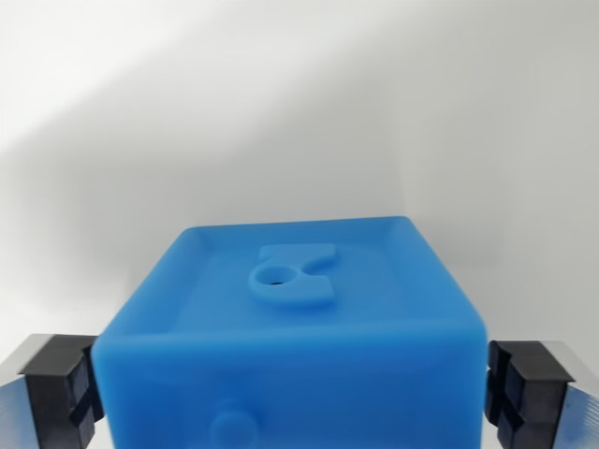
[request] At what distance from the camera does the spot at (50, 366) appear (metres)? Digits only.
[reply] 0.093
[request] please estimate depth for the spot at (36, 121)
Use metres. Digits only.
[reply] 0.104
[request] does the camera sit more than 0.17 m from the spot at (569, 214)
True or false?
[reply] false
